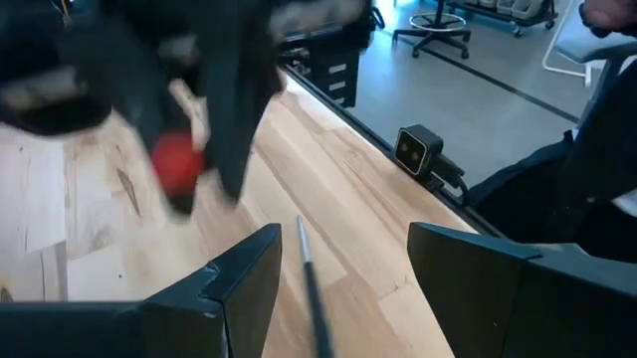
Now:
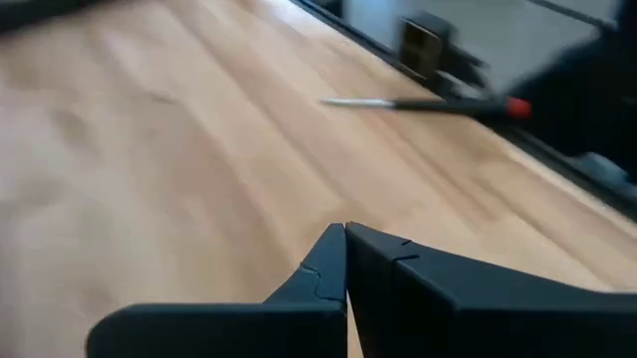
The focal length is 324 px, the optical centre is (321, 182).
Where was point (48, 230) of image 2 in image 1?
[99, 270]
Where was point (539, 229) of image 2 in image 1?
hidden
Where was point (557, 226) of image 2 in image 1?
hidden
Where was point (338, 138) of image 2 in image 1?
[344, 216]
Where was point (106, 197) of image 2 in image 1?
[150, 246]
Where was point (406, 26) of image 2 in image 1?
[402, 133]
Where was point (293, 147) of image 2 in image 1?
[307, 220]
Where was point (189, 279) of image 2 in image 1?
hidden
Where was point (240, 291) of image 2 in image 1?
hidden
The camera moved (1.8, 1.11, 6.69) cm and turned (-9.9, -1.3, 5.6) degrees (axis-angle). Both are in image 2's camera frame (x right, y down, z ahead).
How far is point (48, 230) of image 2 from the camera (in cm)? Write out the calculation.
Match in image 1: (99, 270)
Lens distortion: small
With the camera's turn undone = (99, 270) rotated by (9.9, 1.3, -5.6) degrees = (124, 231)
Parallax in x = 124 - 48 = 76 px
Pixels from centre = 124 - 321 = -197 px
Depth = (focal length · move right - pixels from centre · move ahead) / parallax = (324 · 1.8 - (-197) · 6.69) / 76 = (583.2 - (-1317.93)) / 76 = 1901.13 / 76 = 25.0 cm
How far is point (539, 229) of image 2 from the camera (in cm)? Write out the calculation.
Match in image 1: hidden, so can't triangulate
Depth by eye ≈ 21.3 cm
